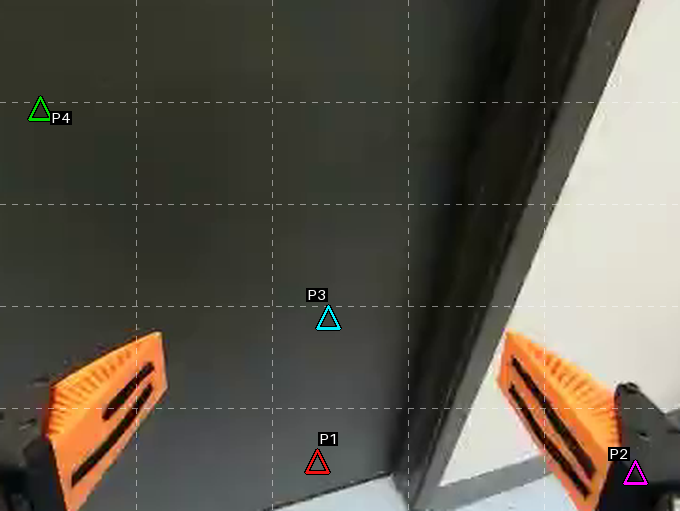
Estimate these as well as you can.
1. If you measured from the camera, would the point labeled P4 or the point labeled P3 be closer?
Out of the point labeled P4 and the point labeled P3, closest to the camera is the point labeled P4.
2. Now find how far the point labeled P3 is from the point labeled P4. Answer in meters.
Straight-line distance, the point labeled P4 to the point labeled P3: 0.393 meters.
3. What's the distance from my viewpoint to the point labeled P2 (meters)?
The range from the camera to the point labeled P2 is 0.115 meters.
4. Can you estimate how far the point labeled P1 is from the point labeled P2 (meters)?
In the real scene, the point labeled P2 and the point labeled P1 are separated by 0.820 meters, point to point.
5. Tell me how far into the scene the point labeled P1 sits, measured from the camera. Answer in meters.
The point labeled P1 has a depth from the camera of 0.855 meters.
